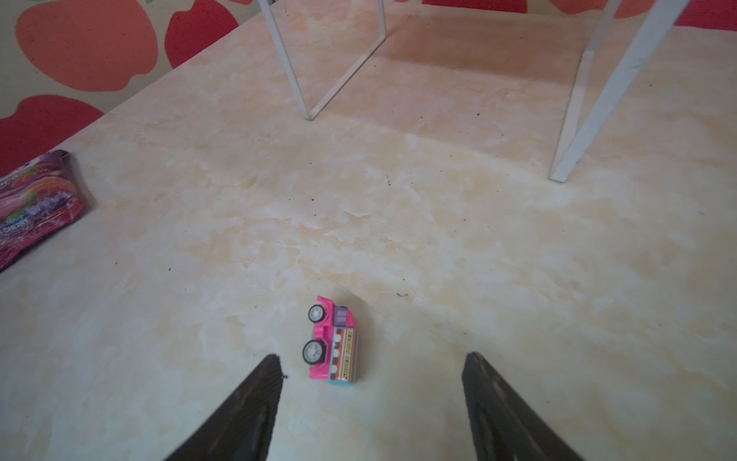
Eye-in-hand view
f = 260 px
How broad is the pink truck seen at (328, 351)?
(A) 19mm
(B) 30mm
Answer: (B) 30mm
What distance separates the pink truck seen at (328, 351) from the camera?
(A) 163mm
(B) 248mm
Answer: (A) 163mm
